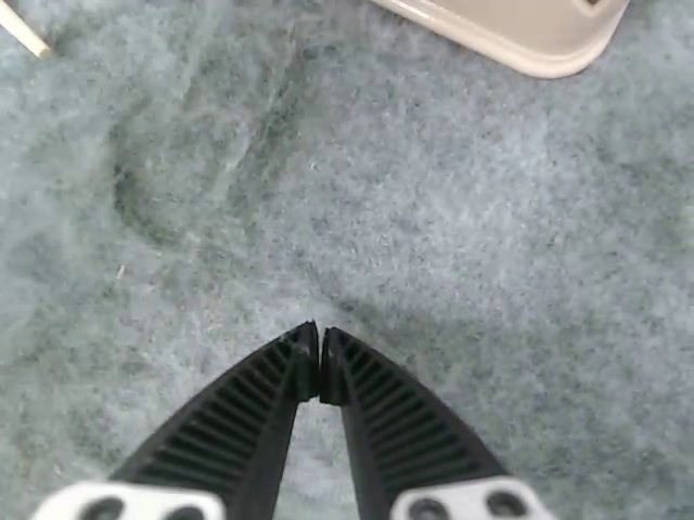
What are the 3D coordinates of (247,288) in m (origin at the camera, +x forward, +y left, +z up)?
(0.146, 0.028, -0.010)

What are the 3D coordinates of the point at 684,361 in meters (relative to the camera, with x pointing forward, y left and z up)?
(0.138, -0.097, -0.030)

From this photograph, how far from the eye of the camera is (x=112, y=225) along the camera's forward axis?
5.88 inches

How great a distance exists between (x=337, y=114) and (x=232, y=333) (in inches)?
2.87

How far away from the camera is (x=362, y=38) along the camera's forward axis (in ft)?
0.496

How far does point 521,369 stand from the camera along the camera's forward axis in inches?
5.52

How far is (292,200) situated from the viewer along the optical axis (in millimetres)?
148

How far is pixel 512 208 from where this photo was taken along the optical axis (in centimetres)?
14.4

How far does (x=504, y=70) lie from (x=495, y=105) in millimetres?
11

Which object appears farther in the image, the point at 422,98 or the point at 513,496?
the point at 422,98

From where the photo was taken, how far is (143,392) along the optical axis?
0.473ft

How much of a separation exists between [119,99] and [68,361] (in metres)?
0.081

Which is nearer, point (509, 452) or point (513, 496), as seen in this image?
point (513, 496)

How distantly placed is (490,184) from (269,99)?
72mm

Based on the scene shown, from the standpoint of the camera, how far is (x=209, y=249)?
0.483 feet

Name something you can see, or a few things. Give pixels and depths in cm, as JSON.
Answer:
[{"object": "basket", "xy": [521, 33], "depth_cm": 13.7}]

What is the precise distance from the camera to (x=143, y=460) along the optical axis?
3.30 inches
